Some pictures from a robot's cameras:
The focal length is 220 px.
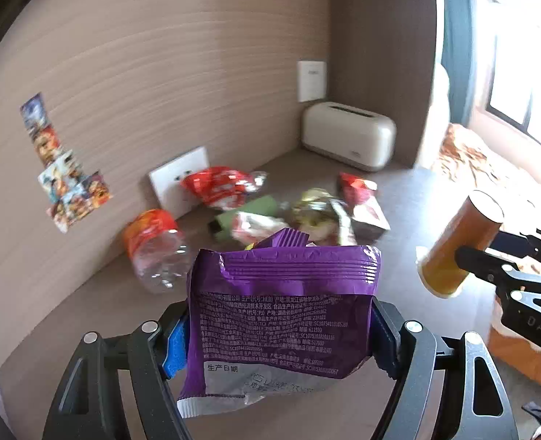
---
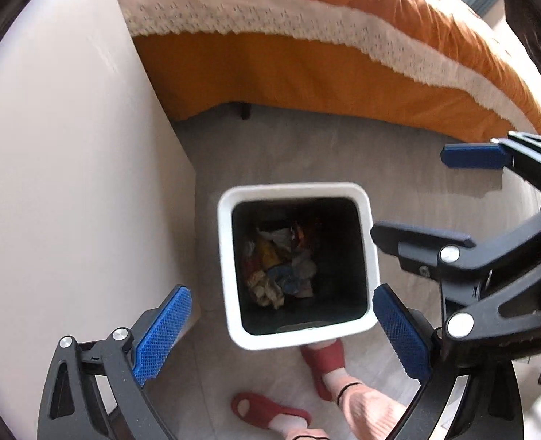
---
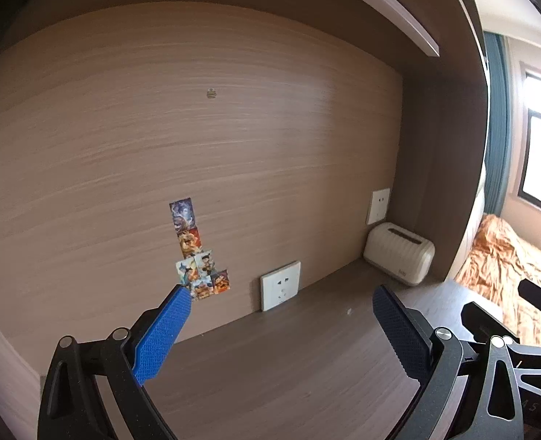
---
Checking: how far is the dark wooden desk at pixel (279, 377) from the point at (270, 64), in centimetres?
42.2 cm
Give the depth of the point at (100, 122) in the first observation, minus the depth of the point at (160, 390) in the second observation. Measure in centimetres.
-27.1 cm
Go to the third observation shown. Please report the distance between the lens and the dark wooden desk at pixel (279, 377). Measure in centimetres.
26.7 cm
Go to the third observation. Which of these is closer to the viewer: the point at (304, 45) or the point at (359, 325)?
the point at (304, 45)
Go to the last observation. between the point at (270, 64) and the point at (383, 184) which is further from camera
the point at (383, 184)
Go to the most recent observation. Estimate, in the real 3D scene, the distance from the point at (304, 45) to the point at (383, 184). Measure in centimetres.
36.2 cm
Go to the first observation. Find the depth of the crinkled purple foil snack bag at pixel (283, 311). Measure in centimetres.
8.1 cm
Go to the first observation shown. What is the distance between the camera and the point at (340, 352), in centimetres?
7.5 cm
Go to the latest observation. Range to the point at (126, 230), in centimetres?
21.4 cm
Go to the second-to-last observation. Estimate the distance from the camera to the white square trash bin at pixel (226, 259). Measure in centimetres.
26.2 cm
